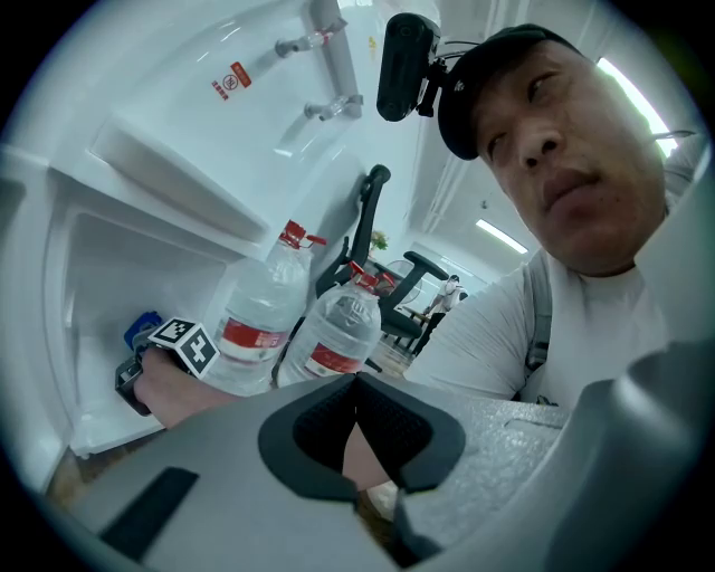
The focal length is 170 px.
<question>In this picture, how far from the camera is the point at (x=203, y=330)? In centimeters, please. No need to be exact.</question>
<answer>Estimated at 20 centimeters.</answer>
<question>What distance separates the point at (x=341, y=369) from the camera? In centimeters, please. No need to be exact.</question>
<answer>The depth is 49 centimeters.</answer>
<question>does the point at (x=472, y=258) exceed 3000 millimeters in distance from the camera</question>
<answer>Yes</answer>
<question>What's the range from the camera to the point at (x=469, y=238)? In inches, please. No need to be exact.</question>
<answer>Estimated at 152 inches.</answer>
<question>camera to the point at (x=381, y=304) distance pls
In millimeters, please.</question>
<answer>Around 738 millimeters.</answer>
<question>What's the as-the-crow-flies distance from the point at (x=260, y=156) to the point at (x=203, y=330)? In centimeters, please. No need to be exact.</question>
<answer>Straight line: 27 centimeters.</answer>
